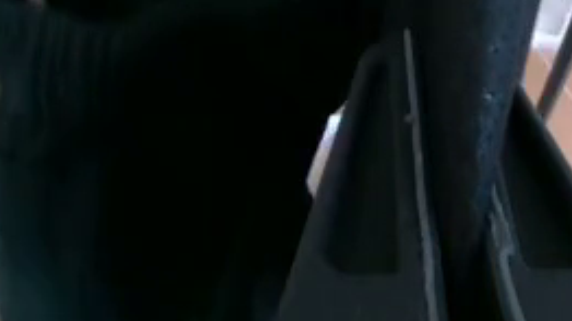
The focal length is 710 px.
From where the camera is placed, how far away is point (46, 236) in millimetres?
191

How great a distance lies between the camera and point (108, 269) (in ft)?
0.689

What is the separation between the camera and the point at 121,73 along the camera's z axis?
0.178m

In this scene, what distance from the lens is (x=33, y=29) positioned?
0.166 meters

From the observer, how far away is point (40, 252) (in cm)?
19.2

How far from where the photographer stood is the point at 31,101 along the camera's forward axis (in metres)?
0.174

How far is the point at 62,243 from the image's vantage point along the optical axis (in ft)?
0.639
